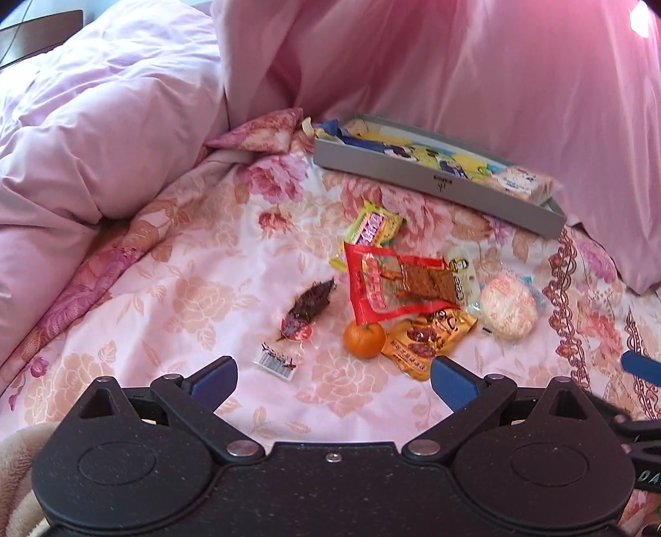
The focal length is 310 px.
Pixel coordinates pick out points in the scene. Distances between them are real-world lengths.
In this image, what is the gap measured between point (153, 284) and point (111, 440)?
241 millimetres

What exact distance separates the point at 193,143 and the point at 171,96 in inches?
2.97

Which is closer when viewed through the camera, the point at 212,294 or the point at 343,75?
the point at 212,294

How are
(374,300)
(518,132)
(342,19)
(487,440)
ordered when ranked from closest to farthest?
1. (487,440)
2. (374,300)
3. (342,19)
4. (518,132)

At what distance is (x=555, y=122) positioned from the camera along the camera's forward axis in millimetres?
443

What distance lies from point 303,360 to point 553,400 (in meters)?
0.20

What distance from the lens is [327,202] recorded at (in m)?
0.39

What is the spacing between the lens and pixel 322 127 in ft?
1.27

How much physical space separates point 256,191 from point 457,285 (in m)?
0.28

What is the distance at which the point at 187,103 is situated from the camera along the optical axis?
0.32 m

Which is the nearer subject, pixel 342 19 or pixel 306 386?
pixel 306 386

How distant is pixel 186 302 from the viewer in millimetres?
269

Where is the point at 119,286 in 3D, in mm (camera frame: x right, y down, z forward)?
(-222, 2, 262)

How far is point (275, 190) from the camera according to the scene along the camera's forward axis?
0.39 metres

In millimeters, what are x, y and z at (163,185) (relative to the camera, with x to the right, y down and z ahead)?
(-226, -132, 349)

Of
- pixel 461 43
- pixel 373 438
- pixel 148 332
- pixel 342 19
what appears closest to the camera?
pixel 373 438

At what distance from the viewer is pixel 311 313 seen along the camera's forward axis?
27.8 cm

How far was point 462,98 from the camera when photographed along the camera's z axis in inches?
18.00

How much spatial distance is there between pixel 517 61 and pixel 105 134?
2.114ft

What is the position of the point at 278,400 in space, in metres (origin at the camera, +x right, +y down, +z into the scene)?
(-0.040, 0.083, 0.209)

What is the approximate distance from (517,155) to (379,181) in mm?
358

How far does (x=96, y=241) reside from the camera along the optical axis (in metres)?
0.31

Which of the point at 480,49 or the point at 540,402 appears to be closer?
the point at 540,402
